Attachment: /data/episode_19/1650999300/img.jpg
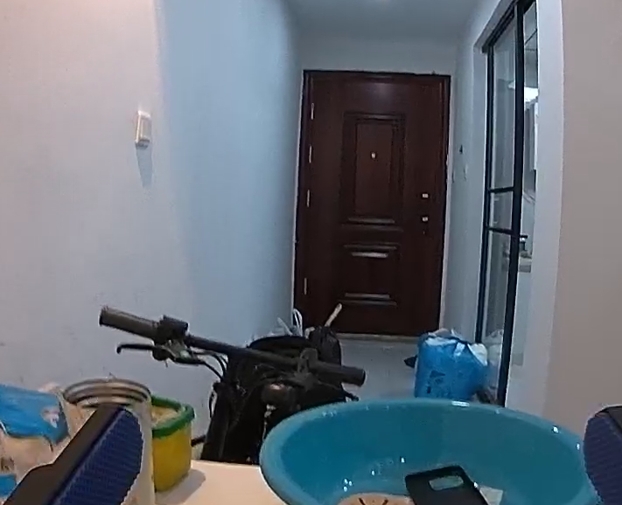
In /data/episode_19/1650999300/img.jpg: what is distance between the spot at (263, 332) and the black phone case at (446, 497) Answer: 268 cm
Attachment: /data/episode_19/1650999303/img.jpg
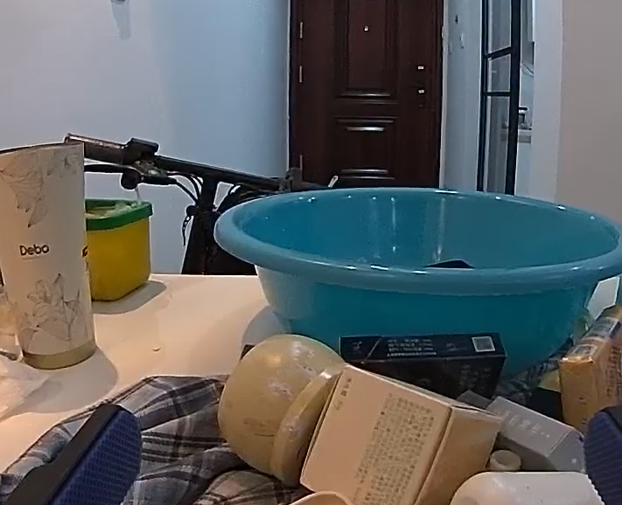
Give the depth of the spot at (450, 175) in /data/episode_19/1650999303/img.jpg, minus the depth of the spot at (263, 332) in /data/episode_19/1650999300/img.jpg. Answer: 62 cm
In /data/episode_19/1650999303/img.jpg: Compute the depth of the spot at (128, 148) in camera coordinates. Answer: 78 cm
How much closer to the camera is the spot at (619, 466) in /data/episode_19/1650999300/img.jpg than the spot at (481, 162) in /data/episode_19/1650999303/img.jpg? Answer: 295 cm
